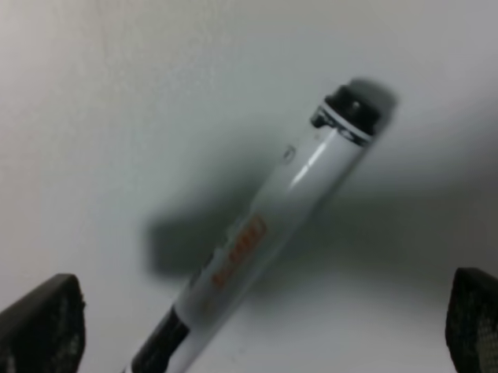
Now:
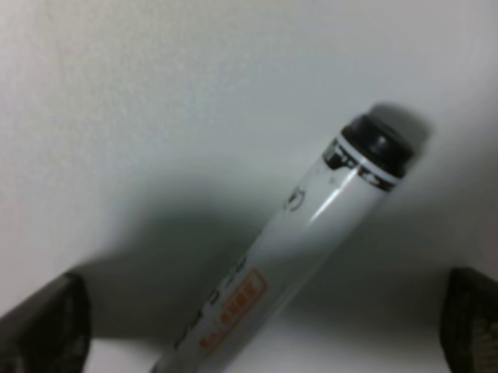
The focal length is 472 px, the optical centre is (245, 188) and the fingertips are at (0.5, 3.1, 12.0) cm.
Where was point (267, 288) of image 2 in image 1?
[266, 230]
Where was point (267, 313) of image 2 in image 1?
[267, 252]
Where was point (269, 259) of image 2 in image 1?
[268, 204]
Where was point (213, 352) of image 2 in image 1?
[222, 286]
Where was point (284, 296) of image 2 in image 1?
[280, 238]
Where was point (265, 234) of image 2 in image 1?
[265, 186]
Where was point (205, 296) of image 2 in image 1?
[215, 241]
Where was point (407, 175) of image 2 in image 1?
[377, 136]
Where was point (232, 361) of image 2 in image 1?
[238, 294]
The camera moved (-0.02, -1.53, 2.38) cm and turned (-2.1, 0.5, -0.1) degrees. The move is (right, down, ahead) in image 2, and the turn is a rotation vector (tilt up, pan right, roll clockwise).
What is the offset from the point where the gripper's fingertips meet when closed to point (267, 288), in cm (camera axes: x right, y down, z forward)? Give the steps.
In image 1: (266, 230)
Lens distortion: small
With the camera's turn undone = (266, 230) rotated by (2.1, -0.5, 0.1) degrees = (262, 213)
Parallax in y = 213 − 288 = -75 px
Pixels from centre = 213 − 188 = 25 px
Depth = (focal length × move down − pixels from centre × move ahead) ÷ parallax = (472 × (-1.53) − 25 × 2.38) ÷ (-75) = (-722.16 − 59.5) ÷ (-75) = -781.66 ÷ (-75) = 10.4 cm
Right of the camera = (x − centre x) × depth ÷ focal length = (267 − 245) × 10.4 ÷ 472 = 0.5 cm
Down from the camera = (y − centre y) × depth ÷ focal length = (288 − 188) × 10.4 ÷ 472 = 2.2 cm
Offset = (right, down, depth) − fingertips = (0.5, 2.2, 10.4) − (0.5, 3.1, 12.0) = (0.0, -0.9, -1.6) cm
Between the fingers? maybe
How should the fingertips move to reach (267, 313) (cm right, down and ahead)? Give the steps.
In image 1: (267, 252)
Lens distortion: small
With the camera's turn undone = (267, 252) rotated by (2.1, -0.5, 0.1) degrees = (263, 234)
Parallax in y = 234 − 313 = -79 px
Pixels from centre = 234 − 188 = 46 px
Depth = (focal length × move down − pixels from centre × move ahead) ÷ parallax = (472 × (-1.53) − 46 × 2.38) ÷ (-79) = (-722.16 − 109.48) ÷ (-79) = -831.64 ÷ (-79) = 10.5 cm
Right of the camera = (x − centre x) × depth ÷ focal length = (267 − 245) × 10.5 ÷ 472 = 0.5 cm
Down from the camera = (y − centre y) × depth ÷ focal length = (313 − 188) × 10.5 ÷ 472 = 2.8 cm
Offset = (right, down, depth) − fingertips = (0.5, 2.8, 10.5) − (0.5, 3.1, 12.0) = (0.0, -0.3, -1.5) cm
Between the fingers? yes
